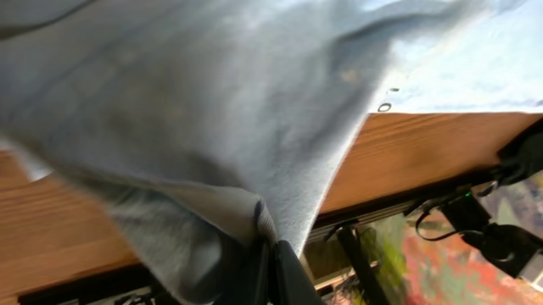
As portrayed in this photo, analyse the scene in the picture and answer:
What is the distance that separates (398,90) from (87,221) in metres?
0.27

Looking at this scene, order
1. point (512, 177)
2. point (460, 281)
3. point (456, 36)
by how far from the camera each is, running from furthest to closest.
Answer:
point (460, 281), point (512, 177), point (456, 36)

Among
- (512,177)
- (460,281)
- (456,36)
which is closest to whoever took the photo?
(456,36)

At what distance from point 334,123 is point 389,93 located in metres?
0.05

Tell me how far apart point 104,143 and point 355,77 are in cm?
15.8

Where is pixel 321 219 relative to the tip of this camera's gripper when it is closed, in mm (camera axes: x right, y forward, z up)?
(75, 315, -64)

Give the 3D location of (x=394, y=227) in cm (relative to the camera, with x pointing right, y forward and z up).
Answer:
(62.3, 140.5, -38.0)

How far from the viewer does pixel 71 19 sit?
10.5 centimetres

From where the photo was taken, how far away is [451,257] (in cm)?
116.6

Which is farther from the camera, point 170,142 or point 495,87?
point 495,87

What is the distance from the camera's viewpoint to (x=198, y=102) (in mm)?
157

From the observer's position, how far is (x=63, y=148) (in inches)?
5.50

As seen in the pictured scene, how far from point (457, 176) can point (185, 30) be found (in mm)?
556

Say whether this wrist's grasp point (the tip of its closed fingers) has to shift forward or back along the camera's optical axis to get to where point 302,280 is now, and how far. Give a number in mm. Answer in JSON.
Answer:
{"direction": "back", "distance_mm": 32}

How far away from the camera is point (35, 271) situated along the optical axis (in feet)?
0.82

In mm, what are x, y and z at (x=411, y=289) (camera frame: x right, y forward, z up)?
(699, 1367, -682)

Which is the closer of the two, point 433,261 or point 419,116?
point 419,116

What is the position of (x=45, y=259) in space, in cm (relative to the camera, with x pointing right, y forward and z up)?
(-20.1, 24.1, -9.4)

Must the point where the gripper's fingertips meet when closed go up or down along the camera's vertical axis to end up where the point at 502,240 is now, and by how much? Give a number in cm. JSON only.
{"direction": "down", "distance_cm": 10.2}

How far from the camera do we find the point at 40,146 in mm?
136

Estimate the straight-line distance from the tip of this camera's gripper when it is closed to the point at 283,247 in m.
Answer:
0.01

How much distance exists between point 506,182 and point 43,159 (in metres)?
0.74

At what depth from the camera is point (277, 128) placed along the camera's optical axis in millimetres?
189

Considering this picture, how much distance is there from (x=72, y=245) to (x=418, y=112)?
1.085 feet

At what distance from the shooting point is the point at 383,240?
4.855 ft

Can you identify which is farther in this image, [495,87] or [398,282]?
[398,282]

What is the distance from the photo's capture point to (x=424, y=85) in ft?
0.73
